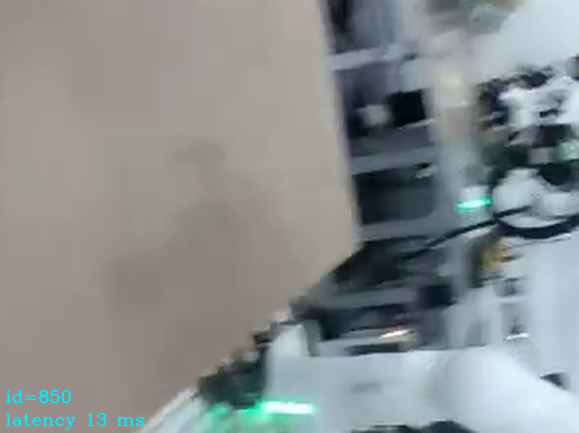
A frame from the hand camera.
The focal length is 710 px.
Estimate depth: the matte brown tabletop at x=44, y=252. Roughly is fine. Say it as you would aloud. sixty centimetres
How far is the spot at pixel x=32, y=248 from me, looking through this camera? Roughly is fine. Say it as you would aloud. fifty-eight centimetres
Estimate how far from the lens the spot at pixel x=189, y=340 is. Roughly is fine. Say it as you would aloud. eighty centimetres
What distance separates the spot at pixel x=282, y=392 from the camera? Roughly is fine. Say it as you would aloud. one hundred ten centimetres
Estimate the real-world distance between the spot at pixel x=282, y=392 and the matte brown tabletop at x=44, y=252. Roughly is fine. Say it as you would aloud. sixty centimetres
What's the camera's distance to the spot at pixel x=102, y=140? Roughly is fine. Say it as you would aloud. seventy centimetres
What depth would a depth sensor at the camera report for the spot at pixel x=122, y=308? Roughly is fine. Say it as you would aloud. seventy centimetres
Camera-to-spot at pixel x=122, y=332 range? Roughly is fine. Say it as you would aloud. seventy centimetres
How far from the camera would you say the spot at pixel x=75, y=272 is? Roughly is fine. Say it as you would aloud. sixty-four centimetres
